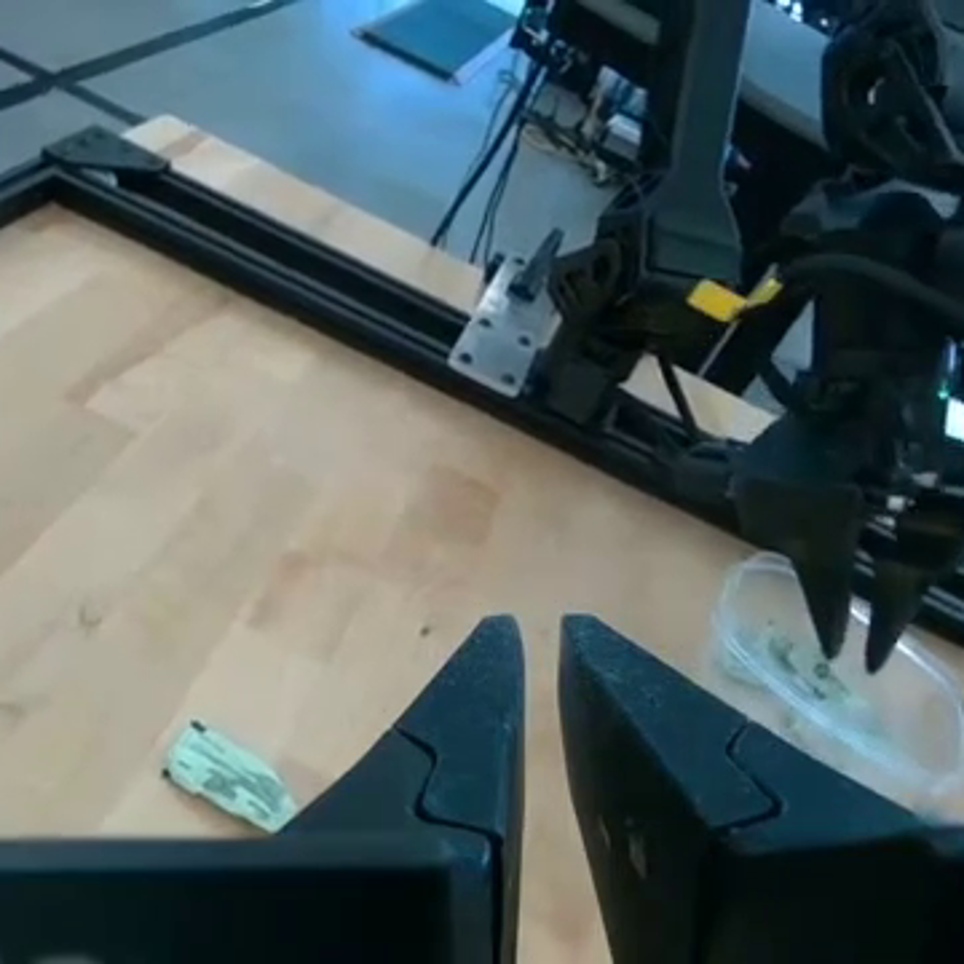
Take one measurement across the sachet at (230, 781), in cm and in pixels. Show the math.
Real size ≈ 2.4 cm
Opposite edges: (216, 806), (247, 751)
Size in the image = √((247 - 216)² + (806 - 751)²) = 63 px
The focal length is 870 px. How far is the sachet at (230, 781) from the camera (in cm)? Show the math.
Depth = focal length · real size / size in the image = 870 · 2.4 / 63 = 33.1 cm
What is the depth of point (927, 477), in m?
0.355
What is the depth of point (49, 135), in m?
2.193
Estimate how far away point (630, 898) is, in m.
0.079
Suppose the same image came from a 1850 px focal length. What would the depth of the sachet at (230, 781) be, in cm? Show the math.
Depth = focal length · real size / size in the image = 1850 · 2.4 / 63 = 70.5 cm
